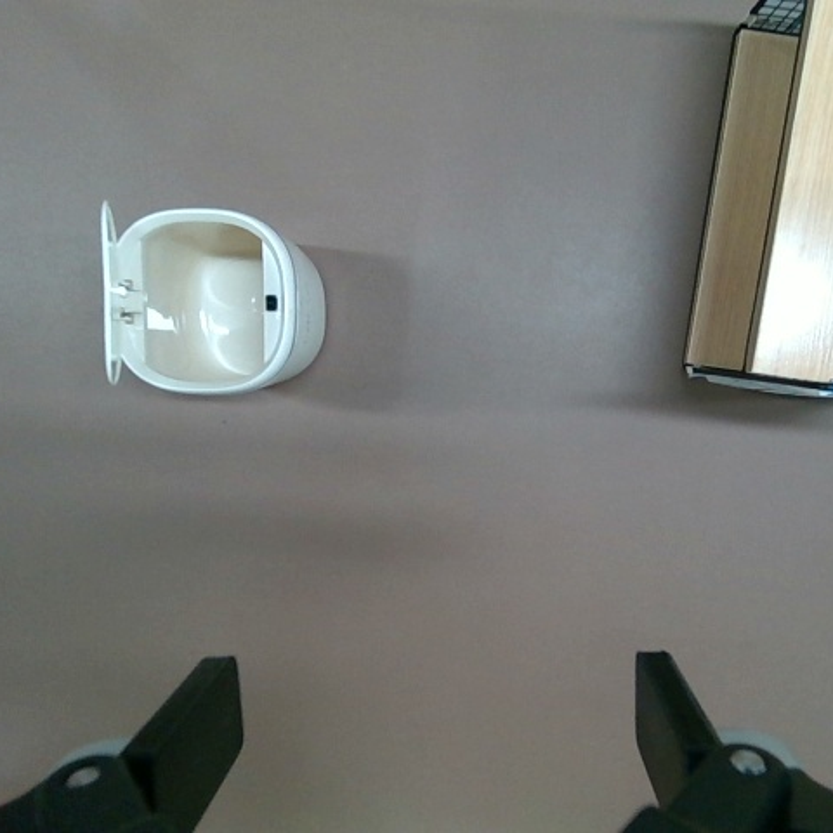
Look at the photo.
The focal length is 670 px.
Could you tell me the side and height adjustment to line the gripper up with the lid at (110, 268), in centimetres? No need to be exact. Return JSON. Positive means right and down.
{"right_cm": -24, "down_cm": -12}
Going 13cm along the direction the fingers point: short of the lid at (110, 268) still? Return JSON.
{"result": true}
